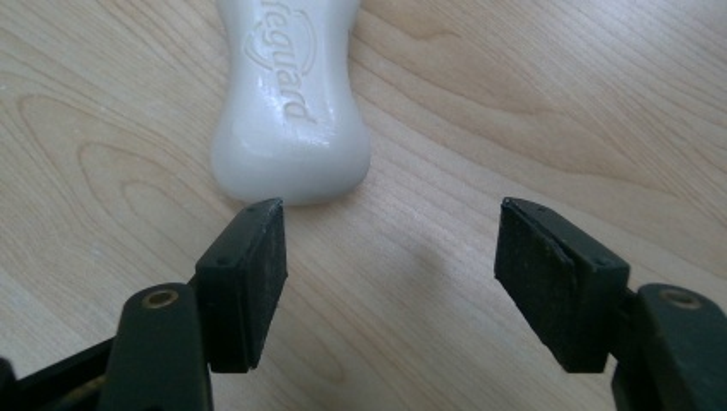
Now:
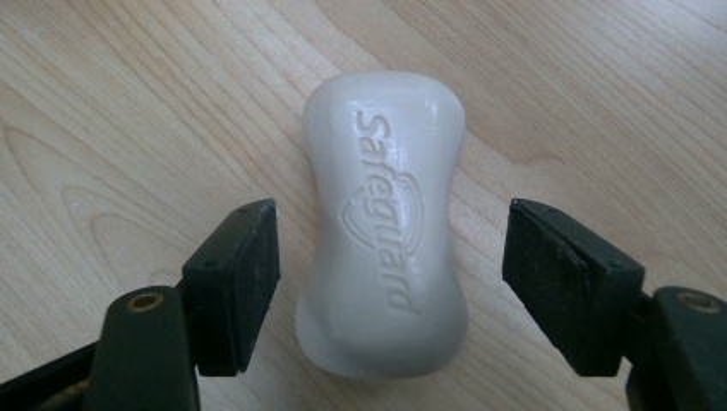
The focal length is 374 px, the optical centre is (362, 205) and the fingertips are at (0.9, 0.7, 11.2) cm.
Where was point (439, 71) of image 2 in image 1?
out of view
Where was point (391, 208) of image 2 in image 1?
[286, 37]
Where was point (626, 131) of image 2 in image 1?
[514, 12]
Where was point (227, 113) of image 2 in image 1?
[152, 6]
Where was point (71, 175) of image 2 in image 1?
out of view
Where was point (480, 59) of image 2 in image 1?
out of view
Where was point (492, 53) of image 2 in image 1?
out of view
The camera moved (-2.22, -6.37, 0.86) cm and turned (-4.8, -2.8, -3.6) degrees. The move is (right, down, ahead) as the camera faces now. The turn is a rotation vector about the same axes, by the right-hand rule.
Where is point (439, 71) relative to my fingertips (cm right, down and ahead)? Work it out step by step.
In image 1: out of view, so can't triangulate
Depth by eye ~ 14.0 cm
Right of the camera = (x - centre x) * depth / focal length = (439 - 362) * 14.0 / 374 = 2.9 cm
Down from the camera = (y - centre y) * depth / focal length = (71 - 205) * 14.0 / 374 = -5.0 cm
From the fingertips = (right, down, depth) - fingertips = (2.9, -5.0, 14.0) - (0.9, 0.7, 11.2) = (2.0, -5.7, 2.8) cm
Between the fingers? no
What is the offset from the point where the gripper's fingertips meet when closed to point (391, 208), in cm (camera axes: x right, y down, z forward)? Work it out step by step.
In image 1: (286, 37)
Lens distortion: small
Corrected for the turn = (286, 37) rotated by (4.8, 2.8, 3.6) degrees = (314, -5)
Shift in y = -5 - 208 = -213 px
Pixels from centre = -5 - 205 = -210 px
Depth = (focal length * move down - pixels from centre * move ahead) / shift = (374 * (-6.37) - (-210) * 0.86) / (-213) = (-2382.38 - (-180.6)) / (-213) = -2201.78 / (-213) = 10.3 cm
Right of the camera = (x - centre x) * depth / focal length = (391 - 362) * 10.3 / 374 = 0.8 cm
Down from the camera = (y - centre y) * depth / focal length = (208 - 205) * 10.3 / 374 = 0.1 cm
From the fingertips = (right, down, depth) - fingertips = (0.8, 0.1, 10.3) - (0.9, 0.7, 11.2) = (-0.1, -0.6, -0.9) cm
Between the fingers? yes
